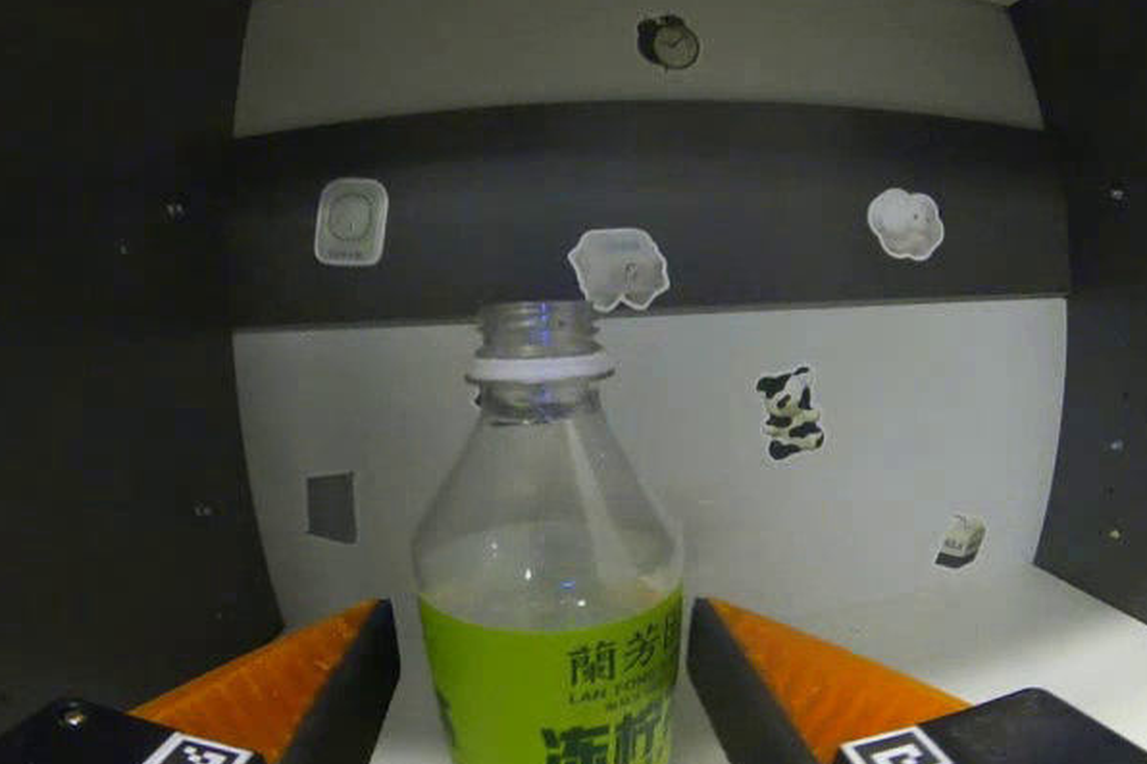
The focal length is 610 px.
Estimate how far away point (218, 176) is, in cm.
26.7
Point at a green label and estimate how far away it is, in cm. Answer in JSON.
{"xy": [555, 743], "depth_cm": 10.5}
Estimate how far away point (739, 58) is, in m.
0.270
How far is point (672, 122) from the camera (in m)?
0.271
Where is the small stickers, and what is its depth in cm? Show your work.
Location: (620, 266)
Edge pixels: (575, 272), (667, 266)
Span in pixels = sqrt((667 - 575)^2 + (272 - 266)^2) = 92 px
Real span ≈ 4.2 cm
Depth = focal length * real span / span in pixels = 610 * 4.2 / 92 = 27.8 cm
